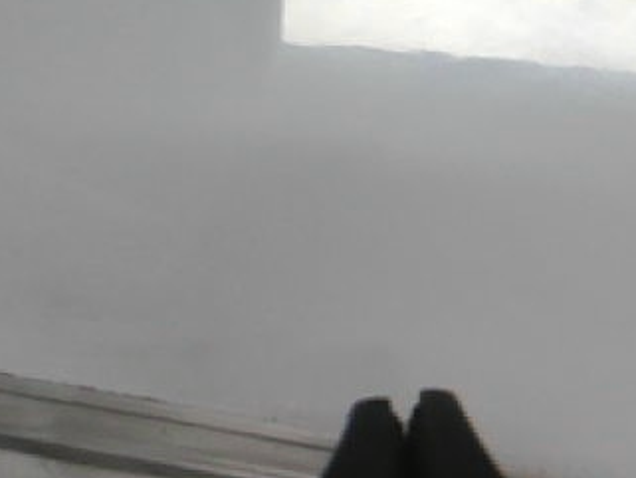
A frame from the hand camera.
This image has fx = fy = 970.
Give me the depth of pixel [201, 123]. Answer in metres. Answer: approx. 0.195 metres
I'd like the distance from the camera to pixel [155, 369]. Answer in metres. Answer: approx. 0.188 metres
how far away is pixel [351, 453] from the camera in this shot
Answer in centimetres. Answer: approx. 9.9 centimetres
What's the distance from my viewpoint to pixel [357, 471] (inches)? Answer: approx. 3.7 inches
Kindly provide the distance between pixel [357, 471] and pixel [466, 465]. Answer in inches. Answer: approx. 0.4 inches
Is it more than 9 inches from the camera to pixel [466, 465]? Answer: no
